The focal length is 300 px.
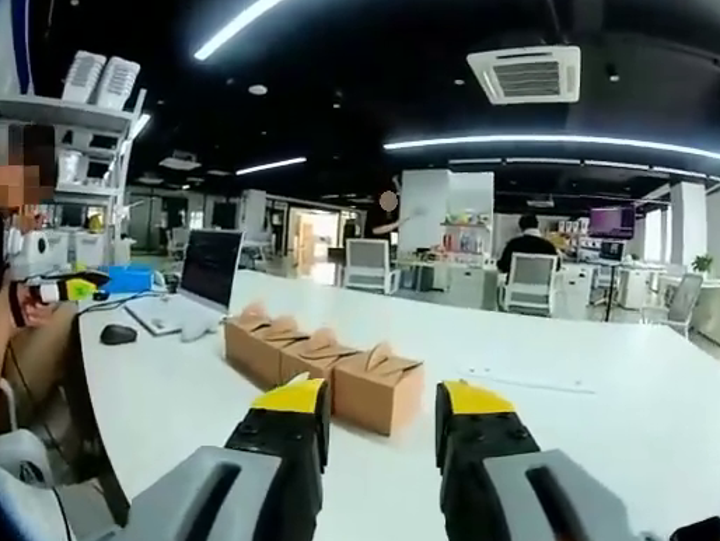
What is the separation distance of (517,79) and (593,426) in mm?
2608

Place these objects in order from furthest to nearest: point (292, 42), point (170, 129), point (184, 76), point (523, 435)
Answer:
point (170, 129) → point (184, 76) → point (292, 42) → point (523, 435)

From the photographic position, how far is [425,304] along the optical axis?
1170mm

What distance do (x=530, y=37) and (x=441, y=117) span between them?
6.370 feet

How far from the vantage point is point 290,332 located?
0.512 meters

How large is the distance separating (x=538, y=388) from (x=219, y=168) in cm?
583.1

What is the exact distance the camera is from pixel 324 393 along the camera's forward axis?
106 millimetres

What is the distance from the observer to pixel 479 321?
0.924m

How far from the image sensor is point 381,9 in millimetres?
1692

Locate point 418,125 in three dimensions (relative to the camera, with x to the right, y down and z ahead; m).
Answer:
(0.832, -2.119, 3.865)

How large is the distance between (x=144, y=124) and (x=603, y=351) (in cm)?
564.0

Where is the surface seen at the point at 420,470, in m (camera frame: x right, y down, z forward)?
(0.066, 0.242, 0.288)

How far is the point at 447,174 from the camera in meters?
4.196

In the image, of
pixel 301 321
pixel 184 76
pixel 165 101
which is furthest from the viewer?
pixel 165 101

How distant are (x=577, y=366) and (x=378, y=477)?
1.726 feet

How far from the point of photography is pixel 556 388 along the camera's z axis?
1.439 ft

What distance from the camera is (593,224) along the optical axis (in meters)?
2.509

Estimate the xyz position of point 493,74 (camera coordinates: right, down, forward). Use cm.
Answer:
(110.3, -162.5, 186.7)

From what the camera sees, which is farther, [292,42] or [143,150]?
[143,150]

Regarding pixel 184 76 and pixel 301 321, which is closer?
pixel 301 321

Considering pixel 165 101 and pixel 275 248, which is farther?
pixel 275 248

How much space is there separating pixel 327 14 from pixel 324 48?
0.499 meters

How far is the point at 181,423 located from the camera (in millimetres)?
315
